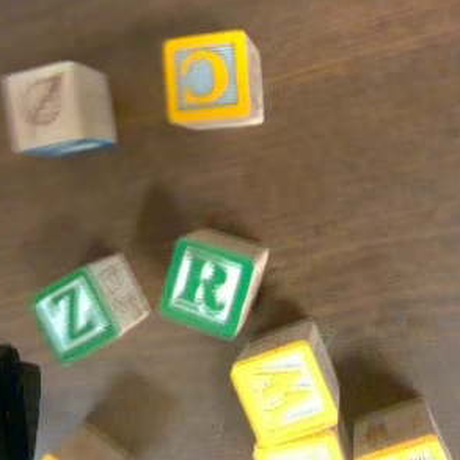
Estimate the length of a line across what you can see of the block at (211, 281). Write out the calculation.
True size ~ 3.3 cm
Edge pixels: (170, 268), (255, 296)
Apparent size = sqrt((255 - 170)**2 + (296 - 268)**2) = 89 px
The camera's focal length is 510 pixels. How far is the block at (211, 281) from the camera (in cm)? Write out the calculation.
Depth = focal length * true size / apparent size = 510 * 3.3 / 89 = 18.9 cm
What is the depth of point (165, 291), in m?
0.19
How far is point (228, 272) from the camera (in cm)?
18.5
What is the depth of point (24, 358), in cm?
24.1
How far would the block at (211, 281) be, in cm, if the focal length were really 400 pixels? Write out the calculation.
Depth = focal length * true size / apparent size = 400 * 3.3 / 89 = 14.8 cm
